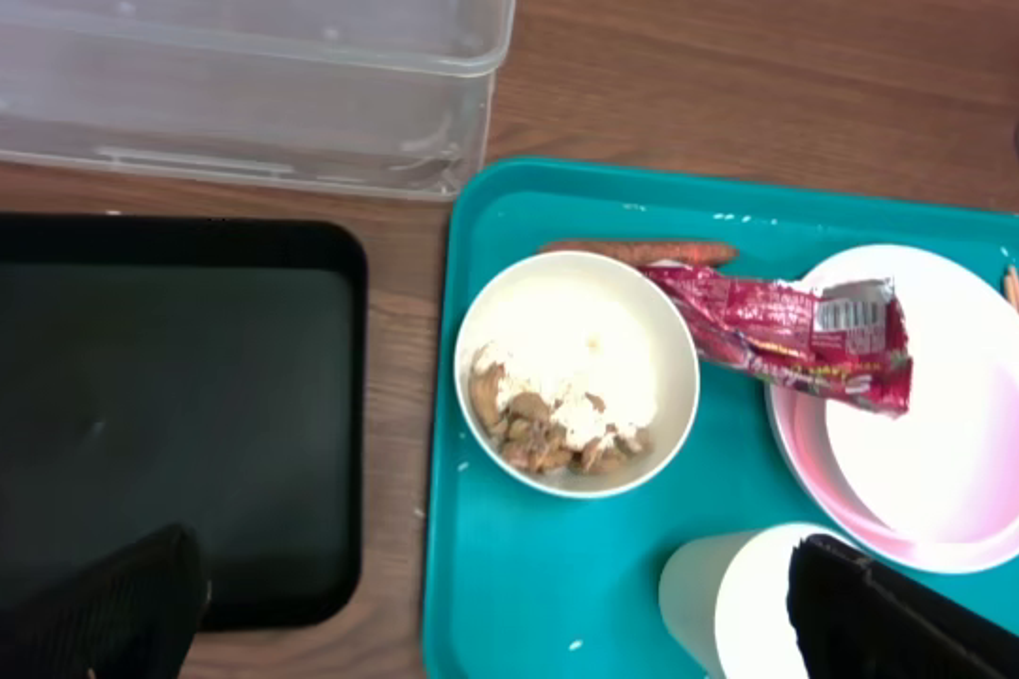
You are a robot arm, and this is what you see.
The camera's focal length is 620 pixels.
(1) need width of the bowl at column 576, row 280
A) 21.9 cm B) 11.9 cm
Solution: B) 11.9 cm
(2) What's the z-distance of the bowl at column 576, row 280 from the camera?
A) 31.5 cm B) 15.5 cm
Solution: A) 31.5 cm
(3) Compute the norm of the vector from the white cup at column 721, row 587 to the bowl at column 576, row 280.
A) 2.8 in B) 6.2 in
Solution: B) 6.2 in
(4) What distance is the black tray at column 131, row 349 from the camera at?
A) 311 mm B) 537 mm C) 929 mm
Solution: A) 311 mm
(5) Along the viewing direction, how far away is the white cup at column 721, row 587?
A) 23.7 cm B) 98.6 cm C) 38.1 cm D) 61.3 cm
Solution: A) 23.7 cm
